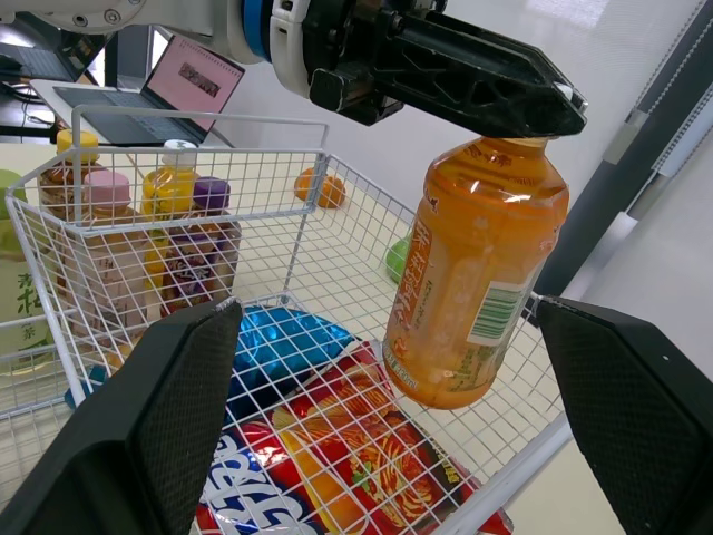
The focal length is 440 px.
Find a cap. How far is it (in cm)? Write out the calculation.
Position in the image: (107, 186)
Edge pixels: (107, 171), (107, 206)
Apparent size = 206 - 171 = 35 px
Physical size ≈ 2.4 cm
Depth = focal length · physical size / apparent size = 440 · 2.4 / 35 = 30.2 cm
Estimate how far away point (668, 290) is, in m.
0.630
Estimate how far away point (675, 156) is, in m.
0.619
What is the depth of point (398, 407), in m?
0.320
